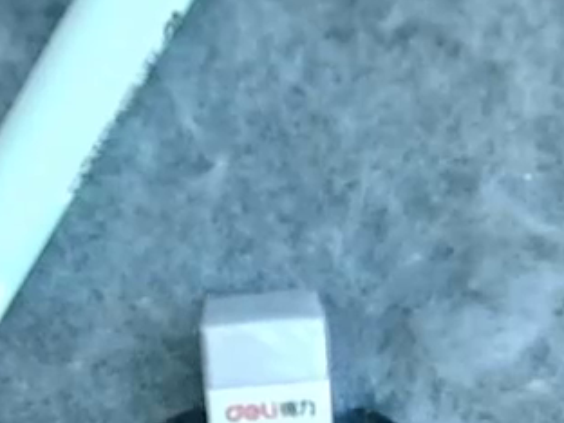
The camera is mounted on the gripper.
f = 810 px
**Question:** Pixel <147, 221> is how far from the camera? Answer in m. No need to be exact. Leave out the unit.
**Answer:** 0.13

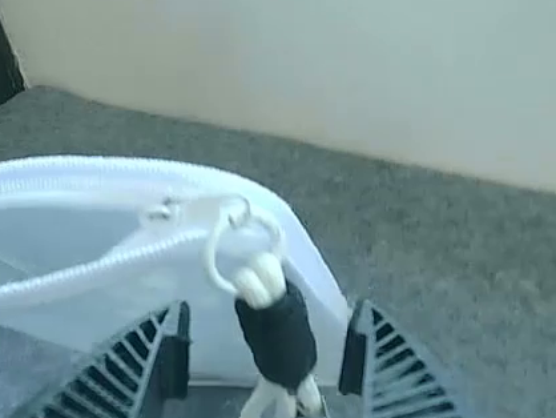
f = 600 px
**Question:** Pixel <274, 183> is how far from the camera? Answer in m. No need to be exact. Leave out the unit.
**Answer:** 0.50

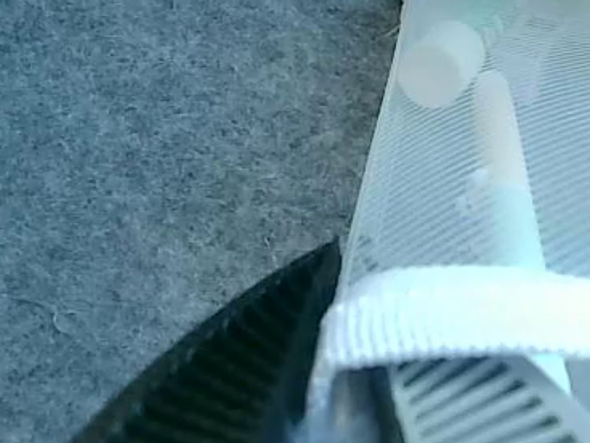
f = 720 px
**Question:** Pixel <88, 394> is how far from the camera? Answer in m. No need to be exact. Leave out the unit.
**Answer:** 0.28

